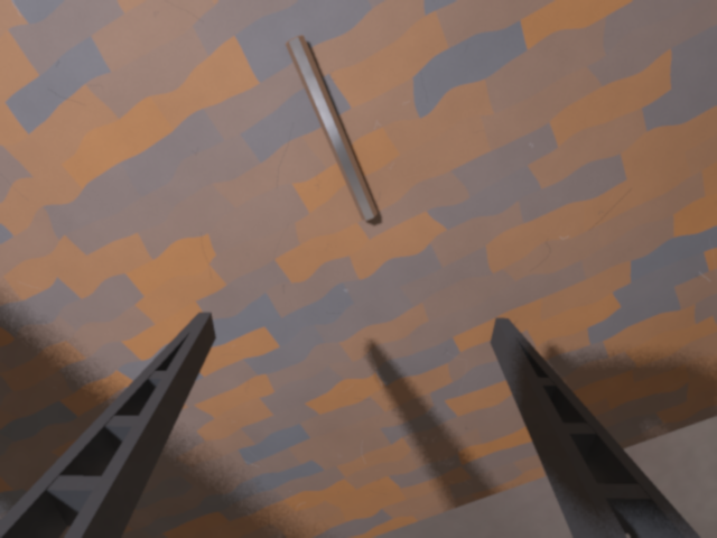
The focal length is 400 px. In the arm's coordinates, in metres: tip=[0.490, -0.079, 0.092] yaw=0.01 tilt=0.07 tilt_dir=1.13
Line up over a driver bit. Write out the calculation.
Driver bit: pixel (331, 126)
Going straight down, the gripper lands at: (350, 228)
Gap right in the picture ≈ -0.009 m
Gap up in the picture ≈ 0.045 m
Picture right, in the arm's axes = (cos(yaw), sin(yaw)) = (cos(0.01), sin(0.01)) = (1.000, 0.010)
Picture up, in the arm's axes = (-sin(yaw), cos(yaw)) = (-0.010, 1.000)
Move = gap right × picture right + gap up × picture up = -0.009 × (1.000, 0.010) + 0.045 × (-0.010, 1.000) = (-0.009, 0.045) m
New position = tip + move = (0.490, -0.079) + (-0.009, 0.045) = (0.481, -0.034) m
Distance to move = √((-0.009)² + 0.045²) = 0.046 m
Lined up before the move (within 0.02 m)? 0.046 ≥ 0.02, so no
